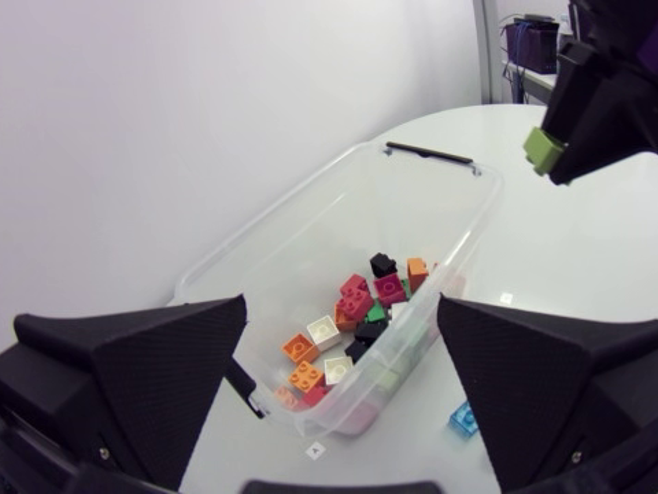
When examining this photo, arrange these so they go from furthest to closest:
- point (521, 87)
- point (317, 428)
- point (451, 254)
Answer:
point (521, 87)
point (451, 254)
point (317, 428)

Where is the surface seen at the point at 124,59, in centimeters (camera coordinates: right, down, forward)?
(-30.9, -26.7, 32.3)

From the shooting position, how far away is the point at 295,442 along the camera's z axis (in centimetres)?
29.5

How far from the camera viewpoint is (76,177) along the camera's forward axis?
339 millimetres

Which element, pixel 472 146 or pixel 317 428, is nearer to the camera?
pixel 317 428

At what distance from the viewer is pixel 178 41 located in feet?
1.221

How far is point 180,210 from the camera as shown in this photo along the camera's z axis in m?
0.493

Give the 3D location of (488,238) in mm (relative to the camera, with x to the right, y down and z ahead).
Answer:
(244, -11, 432)

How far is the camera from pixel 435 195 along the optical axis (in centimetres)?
33.0

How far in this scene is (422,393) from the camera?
11.92 inches

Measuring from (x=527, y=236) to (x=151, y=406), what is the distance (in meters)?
0.496

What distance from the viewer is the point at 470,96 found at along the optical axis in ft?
3.782

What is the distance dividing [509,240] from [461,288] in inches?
6.64

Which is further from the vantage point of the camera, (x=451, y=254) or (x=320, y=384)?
(x=320, y=384)

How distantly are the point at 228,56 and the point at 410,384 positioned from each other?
1.855 feet

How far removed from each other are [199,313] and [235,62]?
0.528 metres

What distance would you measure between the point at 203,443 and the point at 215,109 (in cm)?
51.0

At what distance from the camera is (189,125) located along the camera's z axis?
452 mm

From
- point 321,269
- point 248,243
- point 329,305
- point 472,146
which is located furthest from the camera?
point 472,146

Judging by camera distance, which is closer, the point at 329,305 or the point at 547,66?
the point at 329,305

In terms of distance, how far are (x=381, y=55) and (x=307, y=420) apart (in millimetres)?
828

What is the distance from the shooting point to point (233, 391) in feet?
1.175

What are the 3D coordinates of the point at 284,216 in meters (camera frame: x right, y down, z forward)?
(-0.046, -0.031, 0.317)
